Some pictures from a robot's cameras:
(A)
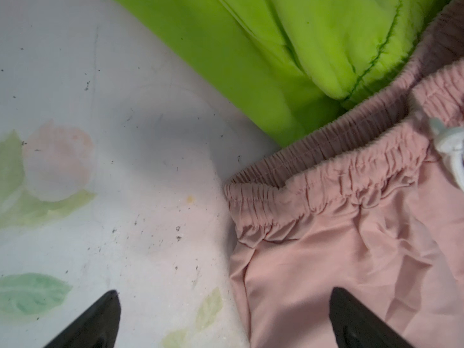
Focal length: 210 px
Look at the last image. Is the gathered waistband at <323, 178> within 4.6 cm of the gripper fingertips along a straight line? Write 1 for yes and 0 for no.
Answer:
0
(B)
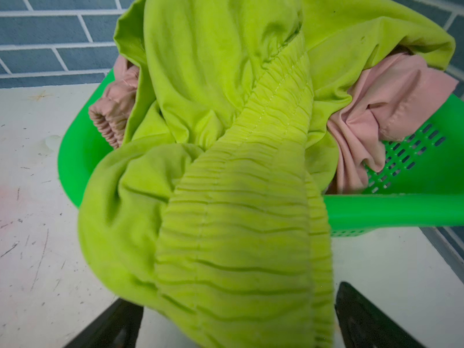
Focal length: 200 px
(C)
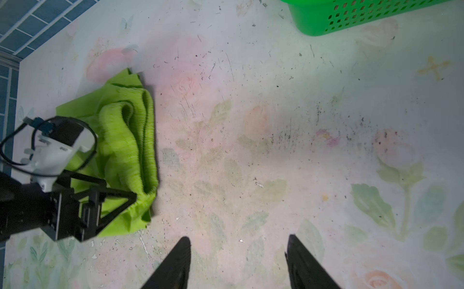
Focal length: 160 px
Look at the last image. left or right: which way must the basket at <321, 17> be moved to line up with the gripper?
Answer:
left
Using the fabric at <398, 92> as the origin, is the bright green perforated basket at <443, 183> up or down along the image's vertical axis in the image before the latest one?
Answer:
down
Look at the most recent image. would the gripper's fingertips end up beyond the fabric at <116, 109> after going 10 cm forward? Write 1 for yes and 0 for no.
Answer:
0
